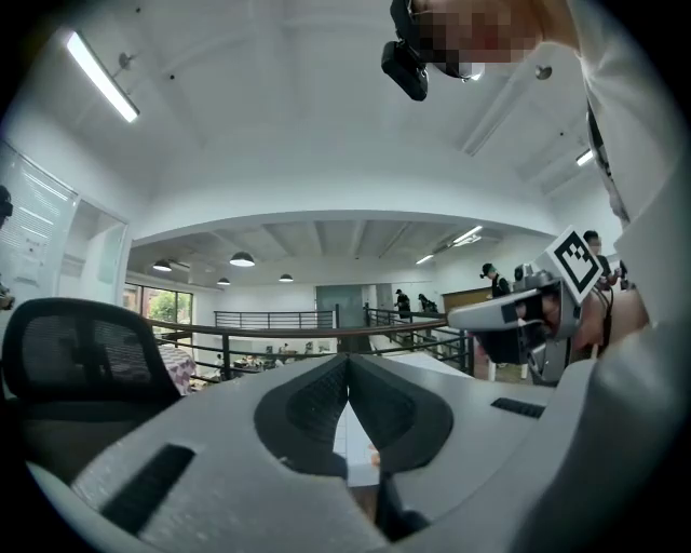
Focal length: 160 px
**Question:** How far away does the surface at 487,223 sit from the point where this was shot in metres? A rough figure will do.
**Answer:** 1.7 m

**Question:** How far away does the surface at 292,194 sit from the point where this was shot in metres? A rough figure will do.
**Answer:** 1.6 m

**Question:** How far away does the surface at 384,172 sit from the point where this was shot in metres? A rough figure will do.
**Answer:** 1.7 m

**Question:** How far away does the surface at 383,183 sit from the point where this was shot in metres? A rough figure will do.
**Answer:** 1.7 m

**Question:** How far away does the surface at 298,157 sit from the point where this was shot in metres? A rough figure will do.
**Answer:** 1.7 m

